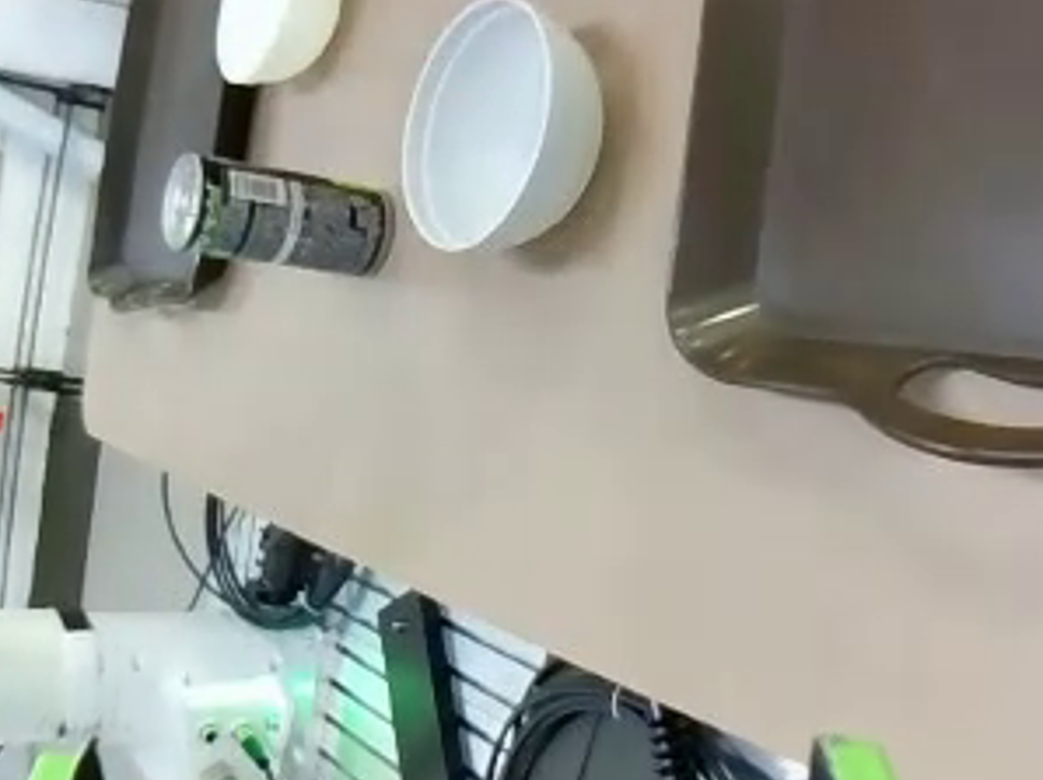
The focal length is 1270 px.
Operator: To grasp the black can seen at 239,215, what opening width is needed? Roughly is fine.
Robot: 5 cm
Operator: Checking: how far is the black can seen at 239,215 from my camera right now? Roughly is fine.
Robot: 64 cm
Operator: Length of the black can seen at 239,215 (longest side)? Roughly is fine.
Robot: 12 cm
